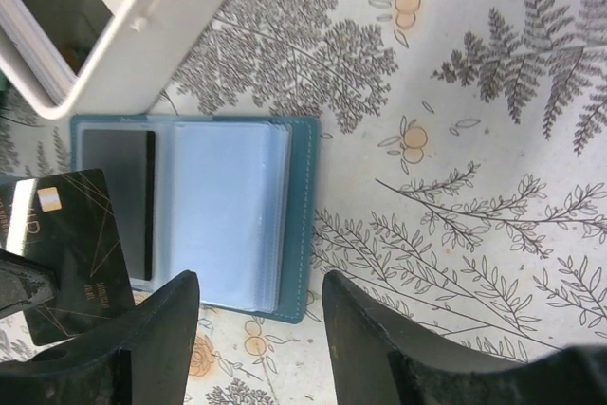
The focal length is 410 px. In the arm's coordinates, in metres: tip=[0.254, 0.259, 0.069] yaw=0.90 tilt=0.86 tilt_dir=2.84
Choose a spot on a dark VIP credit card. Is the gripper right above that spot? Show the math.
Dark VIP credit card: at (52, 211)
Going straight down, the gripper lands at: (308, 256)
Gap right in the picture ≈ -0.114 m
Gap up in the picture ≈ 0.025 m
Picture right, in the arm's axes = (cos(yaw), sin(yaw)) = (cos(0.90), sin(0.90)) = (0.622, 0.783)
Picture up, in the arm's axes = (-sin(yaw), cos(yaw)) = (-0.783, 0.622)
Move = gap right * picture right + gap up * picture up = -0.114 * (0.622, 0.783) + 0.025 * (-0.783, 0.622) = (-0.090, -0.074) m
New position = tip + move = (0.254, 0.259) + (-0.090, -0.074) = (0.164, 0.185) m
Distance to move = sqrt((-0.090)^2 + (-0.074)^2) = 0.117 m
Lined up (within 0.02 m)? 0.117 >= 0.02, so no
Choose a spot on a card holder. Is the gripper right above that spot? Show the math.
Card holder: at (231, 211)
Going straight down, the gripper lands at: (308, 256)
Gap right in the picture ≈ -0.041 m
Gap up in the picture ≈ 0.022 m
Picture right, in the arm's axes = (cos(yaw), sin(yaw)) = (cos(0.90), sin(0.90)) = (0.622, 0.783)
Picture up, in the arm's axes = (-sin(yaw), cos(yaw)) = (-0.783, 0.622)
Move = gap right * picture right + gap up * picture up = -0.041 * (0.622, 0.783) + 0.022 * (-0.783, 0.622) = (-0.043, -0.018) m
New position = tip + move = (0.254, 0.259) + (-0.043, -0.018) = (0.211, 0.241) m
Distance to move = sqrt((-0.043)^2 + (-0.018)^2) = 0.047 m
Lined up (within 0.02 m)? 0.047 >= 0.02, so no
